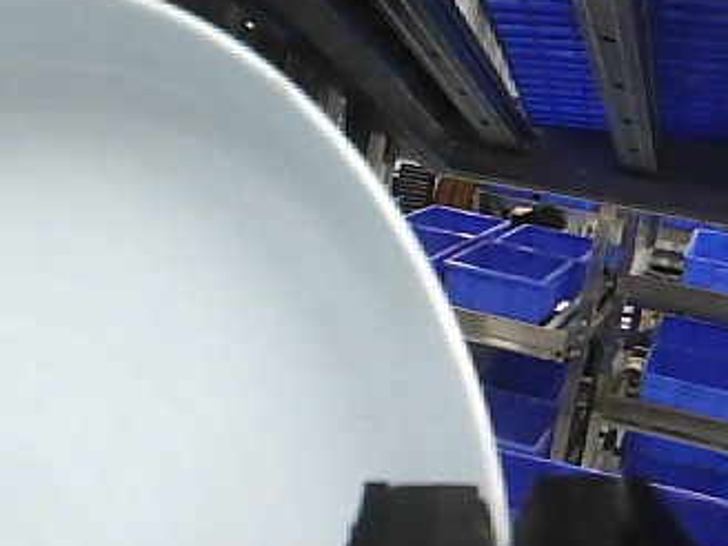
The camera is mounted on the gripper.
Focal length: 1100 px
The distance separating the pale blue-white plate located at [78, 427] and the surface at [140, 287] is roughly 0.023 m.
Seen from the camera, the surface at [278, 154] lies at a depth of 0.157 m.
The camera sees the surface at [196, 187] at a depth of 0.167 m.
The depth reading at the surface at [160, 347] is 0.169 m.
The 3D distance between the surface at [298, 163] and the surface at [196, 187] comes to 0.020 m.
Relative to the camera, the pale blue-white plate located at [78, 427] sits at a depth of 0.173 m.
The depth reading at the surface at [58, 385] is 0.174 m.
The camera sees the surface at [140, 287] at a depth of 0.170 m.
